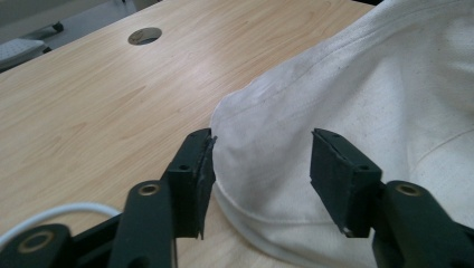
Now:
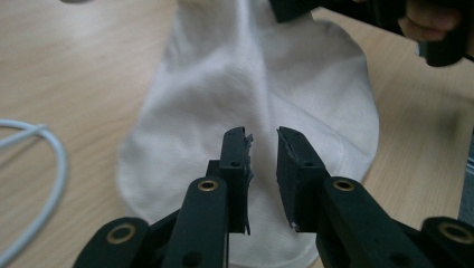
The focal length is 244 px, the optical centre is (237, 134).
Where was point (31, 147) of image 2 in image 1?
hidden
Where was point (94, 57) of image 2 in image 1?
[168, 110]
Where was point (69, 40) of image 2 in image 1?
[142, 90]
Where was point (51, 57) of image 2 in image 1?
[127, 113]
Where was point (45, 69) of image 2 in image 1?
[121, 130]
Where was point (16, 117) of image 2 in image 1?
[99, 196]
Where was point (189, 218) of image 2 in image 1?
on the gripper
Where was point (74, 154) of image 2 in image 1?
hidden
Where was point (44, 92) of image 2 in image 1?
[123, 160]
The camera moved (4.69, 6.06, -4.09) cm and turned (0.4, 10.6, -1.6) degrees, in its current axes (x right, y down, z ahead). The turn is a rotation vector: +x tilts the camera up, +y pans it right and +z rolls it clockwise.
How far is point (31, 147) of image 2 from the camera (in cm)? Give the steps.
Same point in image 1: hidden, so can't triangulate
Depth by eye ≈ 18.7 cm
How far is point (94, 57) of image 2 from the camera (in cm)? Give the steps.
Same point in image 1: (168, 110)
Lens distortion: small
With the camera's turn undone = (168, 110) rotated by (-0.4, -10.6, 1.6) degrees = (117, 107)
Parallax in y = 107 − 57 = 50 px
Pixels from centre = 107 − 134 = -27 px
Depth = (focal length × move down − pixels from centre × move ahead) ÷ parallax = (244 × 6.06 − (-27) × (-4.09)) ÷ 50 = (1478.64 − 110.43) ÷ 50 = 1368.21 ÷ 50 = 27.4 cm
